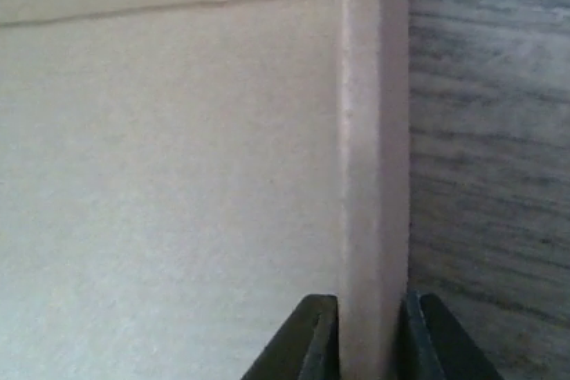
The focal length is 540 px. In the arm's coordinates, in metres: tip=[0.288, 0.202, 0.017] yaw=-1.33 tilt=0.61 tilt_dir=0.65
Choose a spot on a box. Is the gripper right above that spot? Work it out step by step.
Box: at (165, 154)
Going straight down, the gripper lands at: (370, 327)
Gap right in the picture ≈ -0.045 m
Gap up in the picture ≈ 0.032 m
Picture right, in the arm's axes = (cos(yaw), sin(yaw)) = (cos(-1.33), sin(-1.33)) = (0.238, -0.971)
Picture up, in the arm's axes = (-sin(yaw), cos(yaw)) = (0.971, 0.238)
Move = gap right · picture right + gap up · picture up = -0.045 · (0.238, -0.971) + 0.032 · (0.971, 0.238) = (0.020, 0.051) m
New position = tip + move = (0.288, 0.202) + (0.020, 0.051) = (0.308, 0.253) m
Distance to move = √(0.020² + 0.051²) = 0.055 m
Lined up (within 0.02 m)? 0.055 ≥ 0.02, so no
